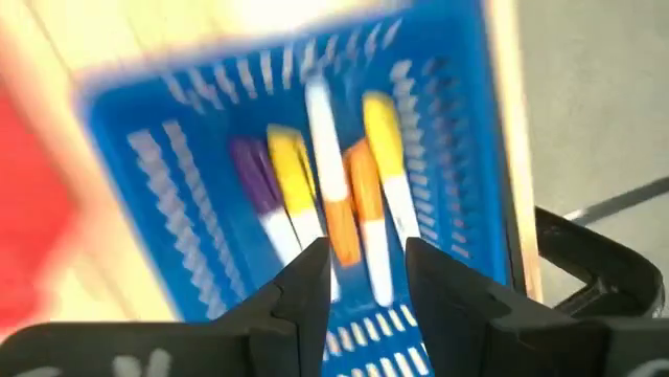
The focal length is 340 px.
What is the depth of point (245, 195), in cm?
15.3
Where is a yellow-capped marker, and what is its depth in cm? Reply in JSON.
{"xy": [291, 168], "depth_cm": 14.6}
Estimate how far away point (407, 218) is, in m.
0.16
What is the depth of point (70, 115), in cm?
13.1
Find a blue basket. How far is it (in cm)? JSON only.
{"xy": [163, 119], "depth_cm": 11.9}
